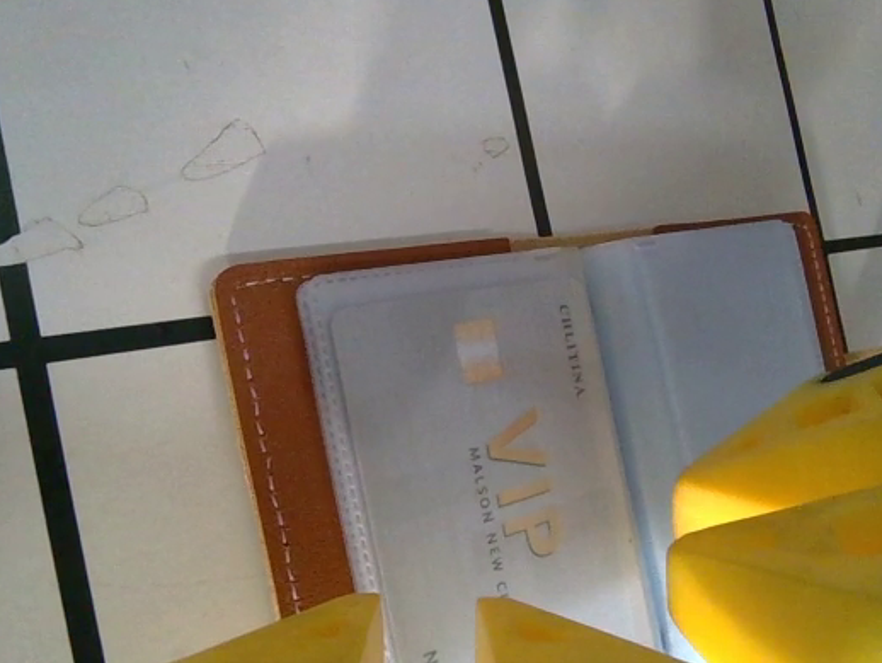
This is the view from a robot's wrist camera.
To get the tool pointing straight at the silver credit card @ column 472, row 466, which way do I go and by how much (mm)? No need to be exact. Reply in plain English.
That's 8 millimetres right and 6 millimetres up.
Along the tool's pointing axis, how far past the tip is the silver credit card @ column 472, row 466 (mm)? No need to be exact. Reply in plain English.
Still 32 millimetres.
